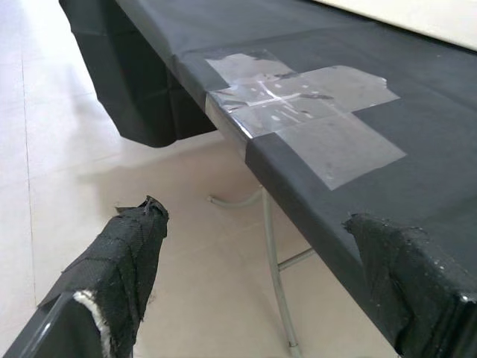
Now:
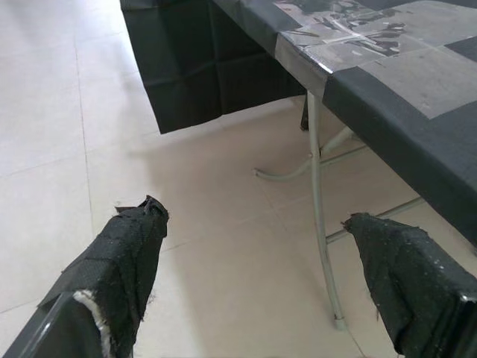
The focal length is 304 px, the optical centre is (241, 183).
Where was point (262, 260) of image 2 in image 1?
[217, 290]
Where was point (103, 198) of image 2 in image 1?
[47, 230]
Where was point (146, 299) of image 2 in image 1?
on the gripper
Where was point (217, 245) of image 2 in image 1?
[170, 275]
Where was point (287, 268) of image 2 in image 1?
[241, 296]
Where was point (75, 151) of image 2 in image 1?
[17, 177]
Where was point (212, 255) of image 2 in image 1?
[165, 286]
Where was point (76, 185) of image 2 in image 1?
[16, 215]
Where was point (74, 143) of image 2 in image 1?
[15, 169]
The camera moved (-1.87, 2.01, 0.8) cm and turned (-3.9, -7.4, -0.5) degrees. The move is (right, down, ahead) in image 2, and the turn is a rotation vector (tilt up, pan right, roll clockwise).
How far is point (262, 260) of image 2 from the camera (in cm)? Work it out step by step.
In image 1: (217, 290)
Lens distortion: small
With the camera's turn undone = (217, 290) rotated by (3.9, 7.4, 0.5) degrees = (256, 267)
Disparity in y = 267 - 260 = 7 px, too small to triangulate
Depth by eye ~ 85.4 cm
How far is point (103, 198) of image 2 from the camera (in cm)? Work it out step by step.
In image 1: (47, 230)
Lens distortion: small
With the camera's turn undone = (47, 230) rotated by (3.9, 7.4, 0.5) degrees = (99, 205)
Disparity in y = 205 - 198 = 7 px, too small to triangulate
Depth by eye ~ 103.0 cm
